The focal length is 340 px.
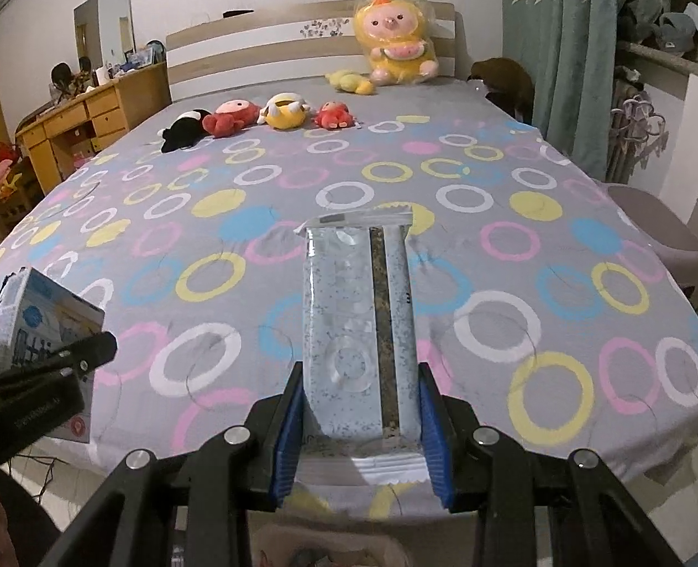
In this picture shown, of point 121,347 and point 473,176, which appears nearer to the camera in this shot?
point 121,347

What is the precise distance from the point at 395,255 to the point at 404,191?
20.21 inches

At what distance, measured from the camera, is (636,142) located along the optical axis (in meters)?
0.833

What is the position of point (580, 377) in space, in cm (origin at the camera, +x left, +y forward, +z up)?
(-24.4, 29.1, -9.9)

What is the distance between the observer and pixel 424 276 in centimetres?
42.7

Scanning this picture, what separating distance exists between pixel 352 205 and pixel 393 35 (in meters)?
1.314

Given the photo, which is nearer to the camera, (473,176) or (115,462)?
(115,462)

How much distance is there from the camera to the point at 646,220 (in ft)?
1.980

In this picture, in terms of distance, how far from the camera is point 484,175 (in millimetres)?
647

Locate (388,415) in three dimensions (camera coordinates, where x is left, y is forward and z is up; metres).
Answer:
(-0.012, 0.097, -0.040)

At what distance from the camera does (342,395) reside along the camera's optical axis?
99 millimetres

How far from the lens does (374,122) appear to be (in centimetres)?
96.7

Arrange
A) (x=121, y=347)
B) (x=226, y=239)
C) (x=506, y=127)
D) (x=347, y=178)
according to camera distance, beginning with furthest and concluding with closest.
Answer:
(x=506, y=127) → (x=347, y=178) → (x=226, y=239) → (x=121, y=347)

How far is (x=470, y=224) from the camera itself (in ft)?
1.675

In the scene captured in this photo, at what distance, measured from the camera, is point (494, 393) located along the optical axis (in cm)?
29.3

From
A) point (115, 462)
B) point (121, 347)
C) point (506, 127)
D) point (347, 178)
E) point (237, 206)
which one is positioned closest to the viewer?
point (115, 462)

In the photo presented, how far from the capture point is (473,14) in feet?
4.579

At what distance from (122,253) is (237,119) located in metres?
0.672

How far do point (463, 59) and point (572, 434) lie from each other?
6.688ft

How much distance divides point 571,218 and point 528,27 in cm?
137.0

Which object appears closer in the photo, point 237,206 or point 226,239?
point 226,239

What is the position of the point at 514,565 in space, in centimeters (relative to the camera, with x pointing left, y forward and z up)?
(-2.6, 3.5, -4.5)

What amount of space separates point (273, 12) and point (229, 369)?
6.611 ft
